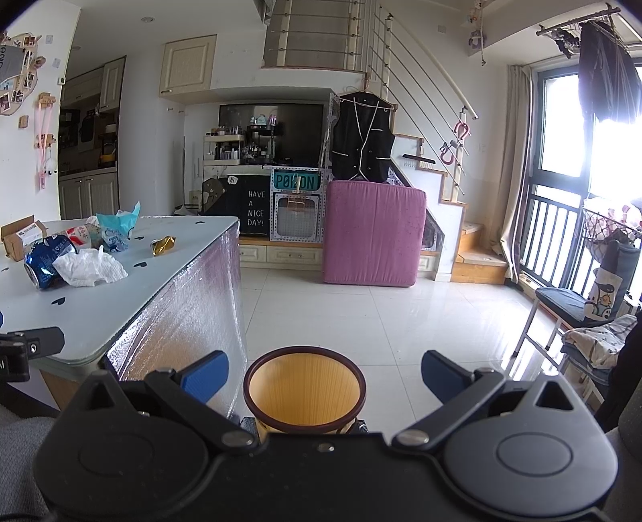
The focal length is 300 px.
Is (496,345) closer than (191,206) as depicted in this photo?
Yes

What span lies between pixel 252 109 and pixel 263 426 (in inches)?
99.02

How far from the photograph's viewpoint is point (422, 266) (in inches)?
94.46

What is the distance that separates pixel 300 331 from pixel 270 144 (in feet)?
4.827

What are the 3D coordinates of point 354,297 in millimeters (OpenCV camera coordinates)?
(175, 129, 2047)

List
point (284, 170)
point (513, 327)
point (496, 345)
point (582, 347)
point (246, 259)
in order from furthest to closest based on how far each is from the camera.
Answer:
point (246, 259), point (284, 170), point (513, 327), point (496, 345), point (582, 347)

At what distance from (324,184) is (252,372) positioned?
1.772 metres

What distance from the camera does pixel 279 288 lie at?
6.843 feet

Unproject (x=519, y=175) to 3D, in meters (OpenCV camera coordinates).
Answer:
(1.729, -0.932, 2.192)

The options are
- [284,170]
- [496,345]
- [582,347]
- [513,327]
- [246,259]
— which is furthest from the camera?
[246,259]

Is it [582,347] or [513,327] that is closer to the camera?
[582,347]

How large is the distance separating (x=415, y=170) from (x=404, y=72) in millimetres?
776

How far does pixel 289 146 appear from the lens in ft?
7.778

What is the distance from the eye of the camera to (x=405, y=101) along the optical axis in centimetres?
187.9

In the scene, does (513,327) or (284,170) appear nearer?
(513,327)

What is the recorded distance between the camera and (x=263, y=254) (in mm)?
2334

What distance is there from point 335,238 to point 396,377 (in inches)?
42.53

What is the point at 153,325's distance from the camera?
34.6cm

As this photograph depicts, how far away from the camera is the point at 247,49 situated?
1664mm

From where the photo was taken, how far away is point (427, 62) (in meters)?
1.794

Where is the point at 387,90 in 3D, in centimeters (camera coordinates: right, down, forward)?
(42.4, -136.7, 183.6)

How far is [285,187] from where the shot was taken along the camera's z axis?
2116mm

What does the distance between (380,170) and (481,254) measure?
1246 mm
